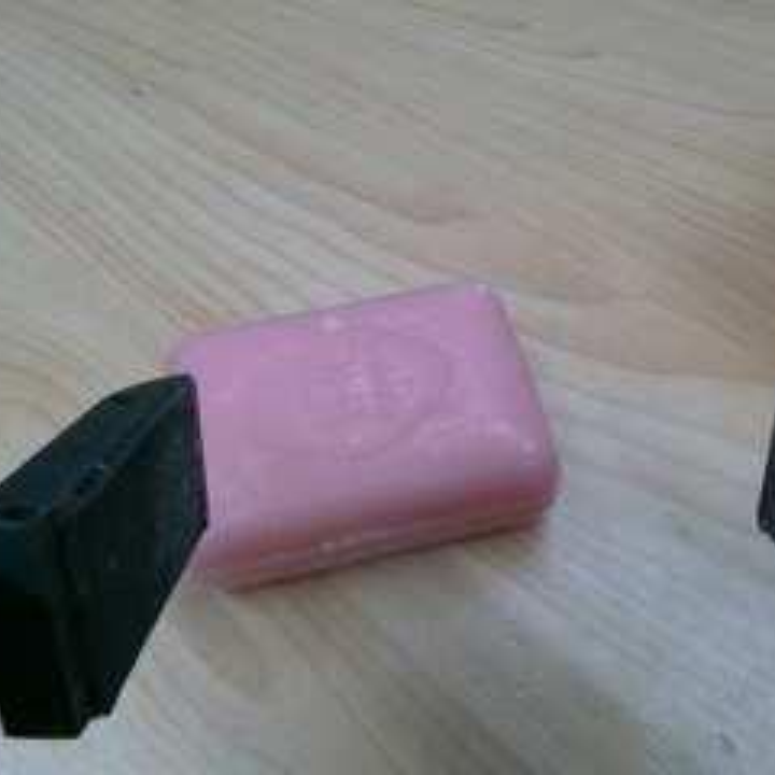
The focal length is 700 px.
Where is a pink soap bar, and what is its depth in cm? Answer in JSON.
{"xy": [382, 444], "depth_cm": 13.4}
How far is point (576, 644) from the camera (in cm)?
13.9
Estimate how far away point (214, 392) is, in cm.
14.2
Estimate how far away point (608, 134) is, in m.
0.228
